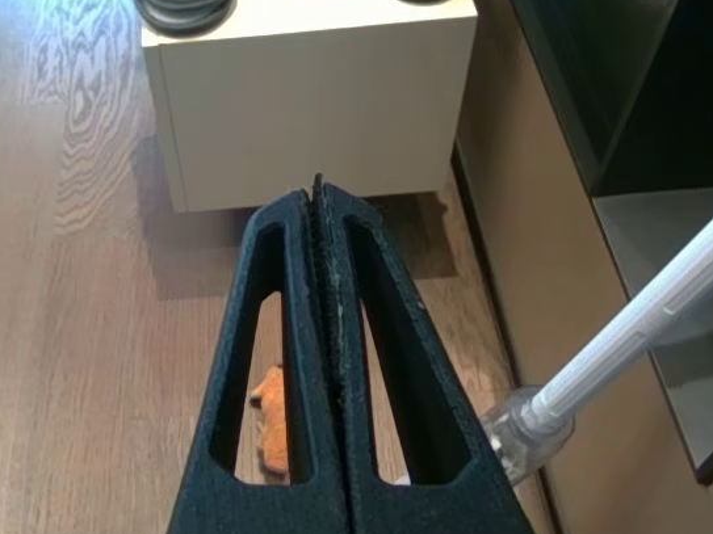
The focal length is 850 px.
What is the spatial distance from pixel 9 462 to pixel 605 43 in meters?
0.85

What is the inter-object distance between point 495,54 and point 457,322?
0.37 m

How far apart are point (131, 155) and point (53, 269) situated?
250mm

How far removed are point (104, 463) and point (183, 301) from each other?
263mm

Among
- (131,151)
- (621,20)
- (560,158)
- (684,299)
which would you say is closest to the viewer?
(684,299)

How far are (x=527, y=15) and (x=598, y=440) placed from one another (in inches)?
18.57

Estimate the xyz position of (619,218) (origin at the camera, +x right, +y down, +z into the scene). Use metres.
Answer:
(0.242, -0.047, 0.832)

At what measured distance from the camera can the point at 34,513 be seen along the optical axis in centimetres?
100.3

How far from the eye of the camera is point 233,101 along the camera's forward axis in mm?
1008

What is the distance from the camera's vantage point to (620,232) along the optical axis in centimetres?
82.2

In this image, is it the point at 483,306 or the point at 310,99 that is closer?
the point at 310,99

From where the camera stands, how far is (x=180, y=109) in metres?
1.01

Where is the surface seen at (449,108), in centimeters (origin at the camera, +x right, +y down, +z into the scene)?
(11.1, -20.1, 108.1)

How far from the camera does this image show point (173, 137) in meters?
1.05

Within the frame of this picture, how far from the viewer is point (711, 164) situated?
835mm

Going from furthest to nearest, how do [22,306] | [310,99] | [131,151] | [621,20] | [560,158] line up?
[131,151] > [22,306] > [310,99] > [560,158] > [621,20]

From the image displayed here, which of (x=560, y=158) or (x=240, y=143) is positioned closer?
(x=560, y=158)

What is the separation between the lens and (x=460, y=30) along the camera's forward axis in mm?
986

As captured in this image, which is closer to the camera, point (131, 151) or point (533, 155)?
point (533, 155)

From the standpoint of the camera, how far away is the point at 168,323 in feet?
3.86

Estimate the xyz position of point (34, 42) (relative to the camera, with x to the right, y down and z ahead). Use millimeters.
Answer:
(-610, -426, 1516)

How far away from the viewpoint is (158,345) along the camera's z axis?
3.786 feet

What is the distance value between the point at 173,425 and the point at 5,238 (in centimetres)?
42.4
